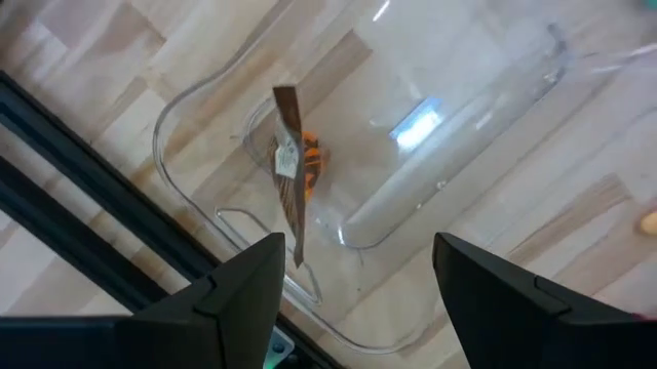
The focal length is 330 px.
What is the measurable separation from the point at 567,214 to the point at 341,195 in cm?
18.8

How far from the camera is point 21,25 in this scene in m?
0.24

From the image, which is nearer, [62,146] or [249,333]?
[249,333]

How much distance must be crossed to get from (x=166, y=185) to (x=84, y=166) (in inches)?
2.21

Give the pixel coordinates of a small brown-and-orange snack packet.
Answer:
[293,169]

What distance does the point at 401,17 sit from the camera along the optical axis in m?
0.24

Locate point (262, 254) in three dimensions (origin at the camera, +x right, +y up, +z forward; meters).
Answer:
(-0.018, -0.017, 0.086)

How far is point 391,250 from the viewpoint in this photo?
0.28 meters

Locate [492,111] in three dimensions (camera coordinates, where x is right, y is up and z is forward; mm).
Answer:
(123, 59, 253)

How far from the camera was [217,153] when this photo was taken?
10.17 inches

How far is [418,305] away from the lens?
11.40 inches

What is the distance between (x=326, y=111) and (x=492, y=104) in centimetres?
12.6

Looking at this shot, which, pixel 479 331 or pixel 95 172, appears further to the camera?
pixel 95 172

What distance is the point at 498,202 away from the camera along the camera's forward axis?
0.884 feet

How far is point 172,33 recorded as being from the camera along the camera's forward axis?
239 mm

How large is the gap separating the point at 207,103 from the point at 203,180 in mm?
61

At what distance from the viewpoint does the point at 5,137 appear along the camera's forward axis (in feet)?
0.82

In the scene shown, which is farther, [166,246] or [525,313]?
[166,246]
